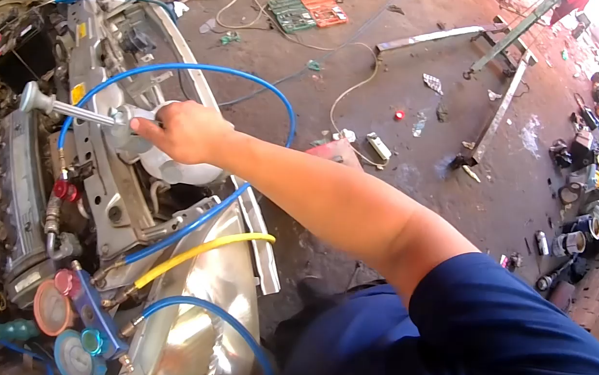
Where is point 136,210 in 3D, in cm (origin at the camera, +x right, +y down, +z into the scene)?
(-27.9, 4.3, 45.5)

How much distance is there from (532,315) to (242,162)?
1.108 feet

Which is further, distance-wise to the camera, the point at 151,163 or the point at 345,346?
the point at 151,163

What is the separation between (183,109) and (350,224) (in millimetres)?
262

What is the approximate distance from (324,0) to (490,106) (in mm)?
1566

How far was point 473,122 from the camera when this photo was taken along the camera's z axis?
1.874m

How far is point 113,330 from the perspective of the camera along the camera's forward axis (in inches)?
11.70

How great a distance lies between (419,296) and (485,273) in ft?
0.216

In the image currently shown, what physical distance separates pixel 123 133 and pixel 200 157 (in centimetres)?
14.3

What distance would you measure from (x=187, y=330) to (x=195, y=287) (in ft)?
0.625

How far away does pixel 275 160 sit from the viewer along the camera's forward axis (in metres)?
0.343

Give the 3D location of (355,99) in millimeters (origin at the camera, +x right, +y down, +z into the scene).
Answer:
(345, -551, 1790)

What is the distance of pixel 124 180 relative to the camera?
456mm

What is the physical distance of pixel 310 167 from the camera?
333 mm

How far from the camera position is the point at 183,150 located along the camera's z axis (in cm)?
36.1

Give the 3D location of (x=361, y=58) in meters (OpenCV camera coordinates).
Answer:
(0.403, -0.852, 1.812)

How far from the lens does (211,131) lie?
357mm

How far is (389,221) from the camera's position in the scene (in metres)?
0.299

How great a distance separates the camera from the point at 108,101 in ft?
1.726
